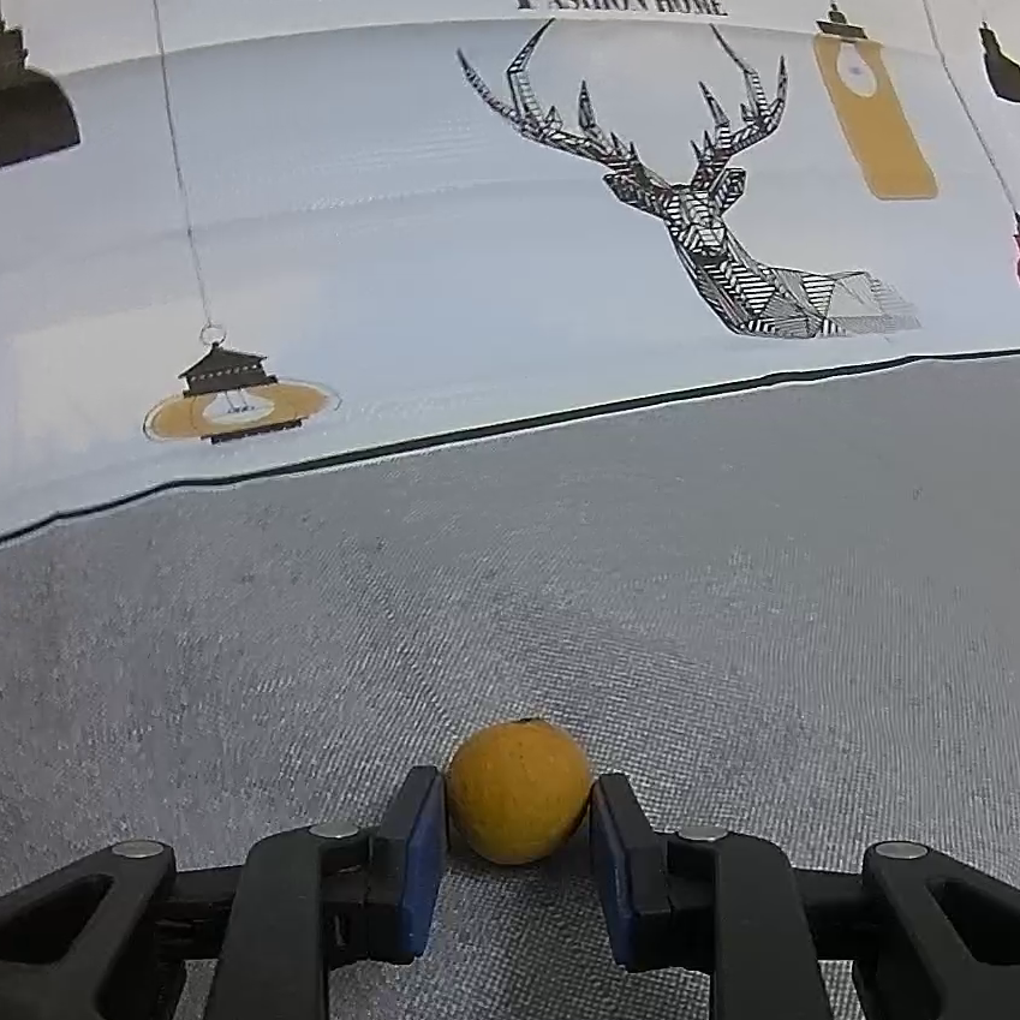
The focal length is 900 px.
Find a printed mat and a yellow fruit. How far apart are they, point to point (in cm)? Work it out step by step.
Printed mat: at (409, 177), depth ≈ 35.3 cm
Yellow fruit: at (517, 792), depth ≈ 13.1 cm
Offset across the image ≈ 20.9 cm
Depth offset = 35.3 − 13.1 = 22.2 cm
Distance = √(offset across the image² + depth offset²) = √(20.9² + 22.2²) = 30.5 cm
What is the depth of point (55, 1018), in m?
0.057
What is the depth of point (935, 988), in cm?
6.3
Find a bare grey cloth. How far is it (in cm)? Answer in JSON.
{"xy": [890, 645], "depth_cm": 20.4}
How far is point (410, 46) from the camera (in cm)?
34.3
